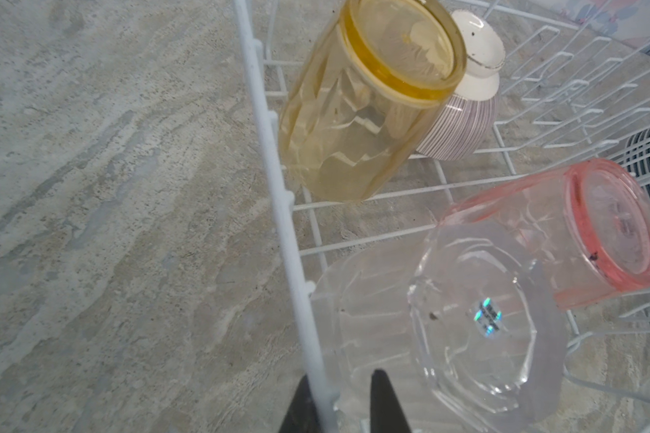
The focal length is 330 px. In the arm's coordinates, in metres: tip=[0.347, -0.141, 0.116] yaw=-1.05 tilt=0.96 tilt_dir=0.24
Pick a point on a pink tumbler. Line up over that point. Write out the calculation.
Pink tumbler: at (580, 215)
Spot straight below the gripper: (269, 380)
Error right in the image ≈ 0.114 m
Error up in the image ≈ 0.065 m
Image right, in the arm's axes = (cos(yaw), sin(yaw)) = (cos(-1.05), sin(-1.05)) = (0.498, -0.867)
Image up, in the arm's axes = (-sin(yaw), cos(yaw)) = (0.867, 0.498)
Move = error right · image right + error up · image up = 0.114 · (0.498, -0.867) + 0.065 · (0.867, 0.498) = (0.113, -0.066) m
New position = tip + move = (0.347, -0.141) + (0.113, -0.066) = (0.460, -0.207) m
Distance to move = √(0.113² + (-0.066)²) = 0.131 m
Lined up before the move (within 0.02 m)? 0.131 ≥ 0.02, so no
